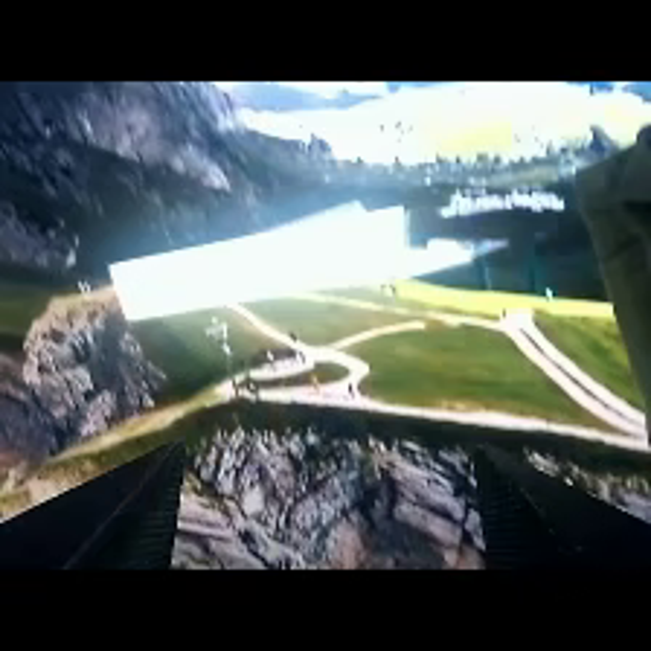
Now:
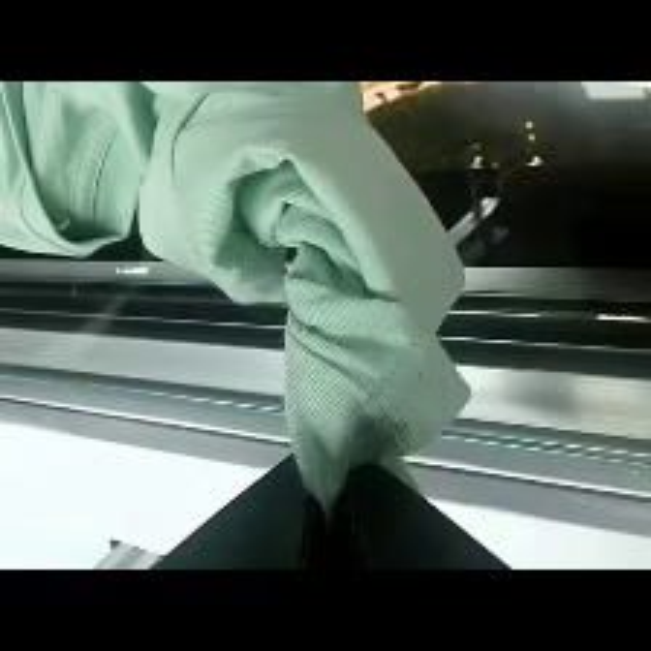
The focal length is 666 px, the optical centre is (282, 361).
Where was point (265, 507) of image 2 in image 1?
on the gripper
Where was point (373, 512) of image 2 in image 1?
on the gripper
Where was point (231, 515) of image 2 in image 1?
on the gripper
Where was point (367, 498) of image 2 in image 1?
on the gripper
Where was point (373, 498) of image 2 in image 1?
on the gripper
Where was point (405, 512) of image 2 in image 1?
on the gripper
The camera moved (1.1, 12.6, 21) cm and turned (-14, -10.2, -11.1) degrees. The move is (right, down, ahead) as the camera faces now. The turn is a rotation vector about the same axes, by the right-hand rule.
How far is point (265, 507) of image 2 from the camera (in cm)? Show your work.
Same point in image 1: it moves with the camera, so can't triangulate
Depth by eye ≈ 12.5 cm
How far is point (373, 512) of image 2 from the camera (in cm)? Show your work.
Same point in image 1: it moves with the camera, so can't triangulate
Depth by eye ≈ 12.5 cm
